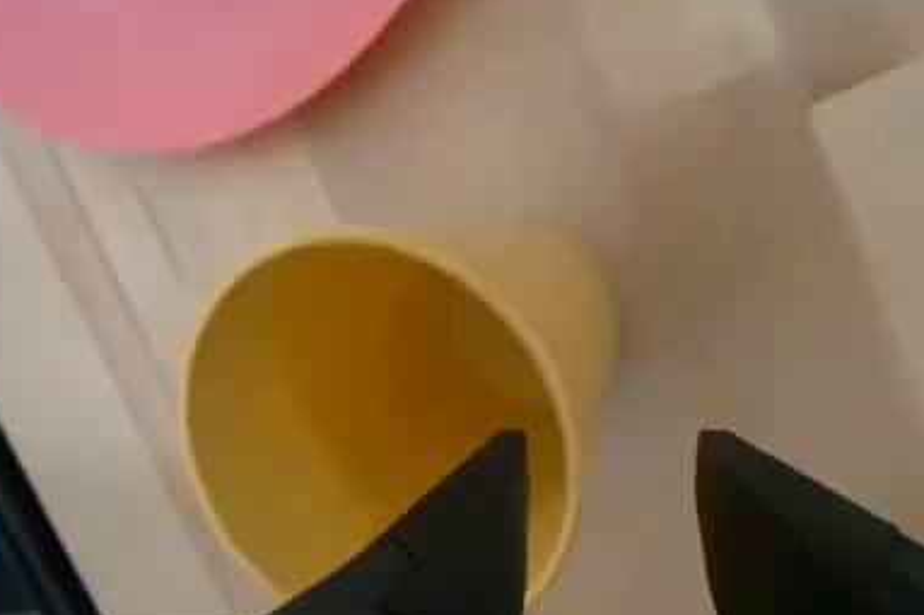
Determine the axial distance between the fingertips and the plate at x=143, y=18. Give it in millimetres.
162
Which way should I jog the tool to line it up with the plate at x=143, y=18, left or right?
left
